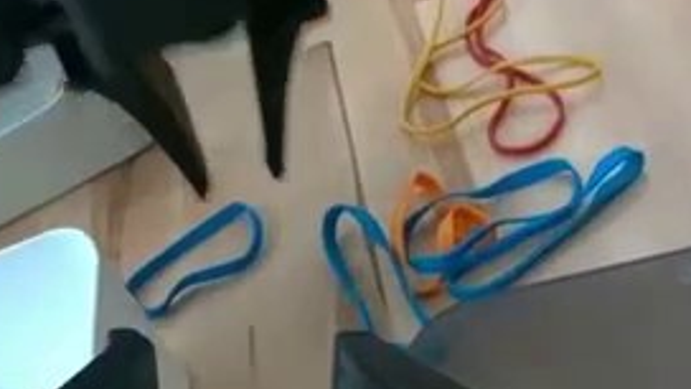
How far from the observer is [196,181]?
33.6 cm

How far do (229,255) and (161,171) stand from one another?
7.8cm

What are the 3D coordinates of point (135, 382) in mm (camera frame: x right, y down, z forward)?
(-22, 20, 84)

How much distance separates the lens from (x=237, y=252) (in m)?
0.36

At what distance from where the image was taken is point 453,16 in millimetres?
411

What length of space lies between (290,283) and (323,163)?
6.3 cm

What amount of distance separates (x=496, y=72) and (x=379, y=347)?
29.0 cm

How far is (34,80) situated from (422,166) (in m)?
0.28

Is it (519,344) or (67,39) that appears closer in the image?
(519,344)

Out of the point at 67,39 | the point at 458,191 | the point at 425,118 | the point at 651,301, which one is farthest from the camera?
the point at 425,118

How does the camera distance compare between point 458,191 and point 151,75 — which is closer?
point 151,75

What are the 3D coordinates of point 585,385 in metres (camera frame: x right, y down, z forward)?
(0.064, 0.053, 0.242)

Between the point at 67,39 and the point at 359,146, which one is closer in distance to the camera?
the point at 67,39

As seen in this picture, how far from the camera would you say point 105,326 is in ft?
0.86

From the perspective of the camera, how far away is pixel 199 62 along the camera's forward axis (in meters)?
0.46

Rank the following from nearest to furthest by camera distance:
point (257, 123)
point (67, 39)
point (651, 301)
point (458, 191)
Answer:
point (651, 301) → point (67, 39) → point (458, 191) → point (257, 123)

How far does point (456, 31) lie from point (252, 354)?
18.1 centimetres

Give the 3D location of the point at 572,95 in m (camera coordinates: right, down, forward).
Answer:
(0.088, -0.039, 0.356)

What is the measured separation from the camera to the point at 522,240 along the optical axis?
0.32 meters

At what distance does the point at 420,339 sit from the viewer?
0.700 feet

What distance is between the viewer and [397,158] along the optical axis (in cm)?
36.7

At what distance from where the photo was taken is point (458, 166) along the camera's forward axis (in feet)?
1.16
